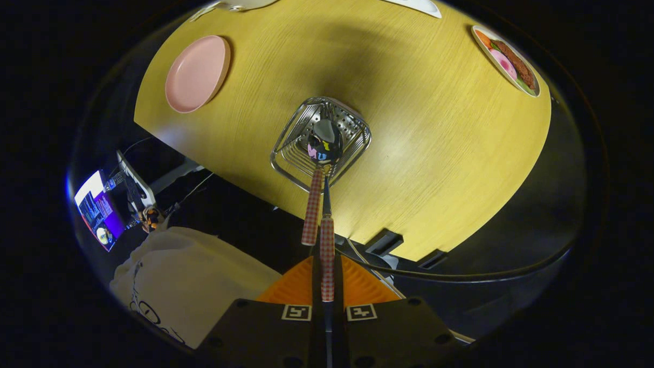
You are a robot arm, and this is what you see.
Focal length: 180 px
measured depth of the spot at pixel (216, 127) = 0.28 metres
the spot at pixel (391, 192) depth from viewpoint = 0.29 metres
spatial distance the spot at pixel (391, 192) to the spot at pixel (433, 90) = 0.20 metres
the spot at pixel (226, 109) depth = 0.25 metres
